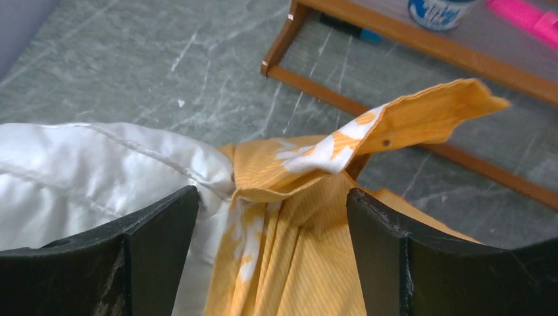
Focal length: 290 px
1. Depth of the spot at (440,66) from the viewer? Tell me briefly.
18.6 in.
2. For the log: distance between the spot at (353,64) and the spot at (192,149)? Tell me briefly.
That's roughly 15.5 in.
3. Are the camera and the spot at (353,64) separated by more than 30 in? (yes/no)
no
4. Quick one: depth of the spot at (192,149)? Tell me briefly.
Depth: 6.2 in.
